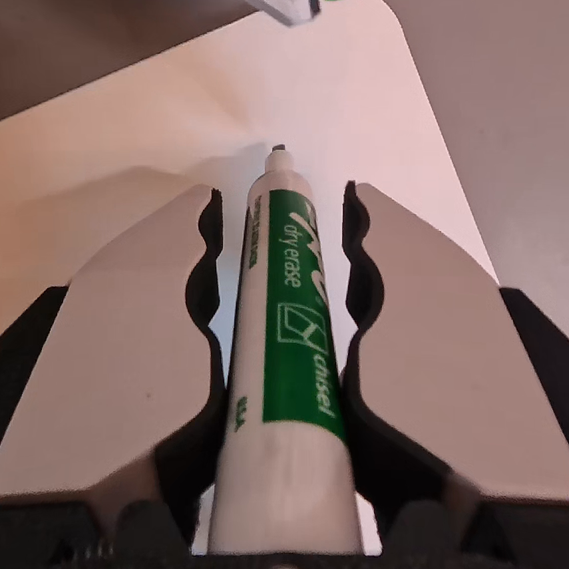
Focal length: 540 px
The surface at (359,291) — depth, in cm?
10.5cm

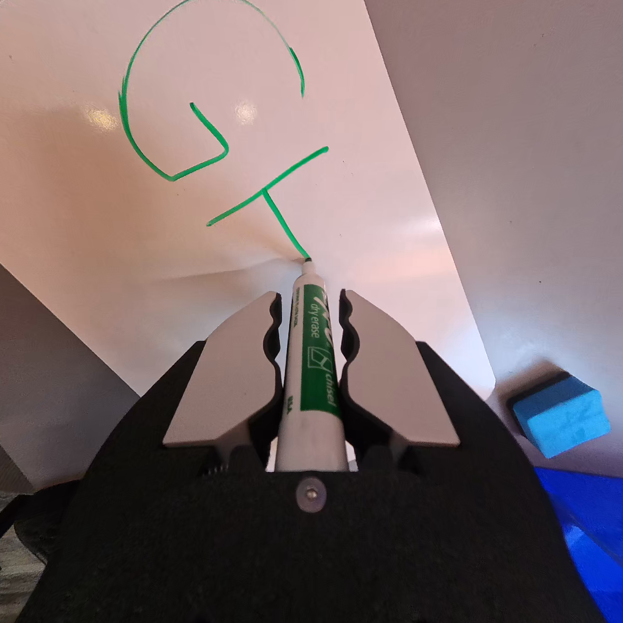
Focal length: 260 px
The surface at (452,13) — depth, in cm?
11.8cm

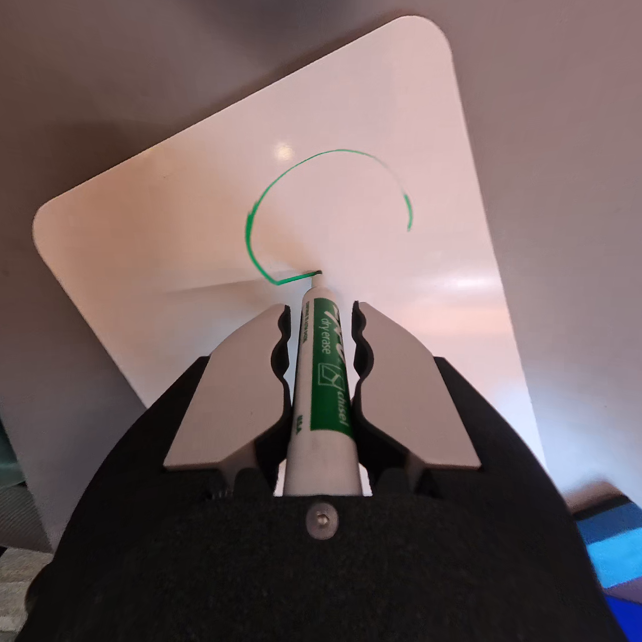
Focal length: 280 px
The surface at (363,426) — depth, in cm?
7.1cm

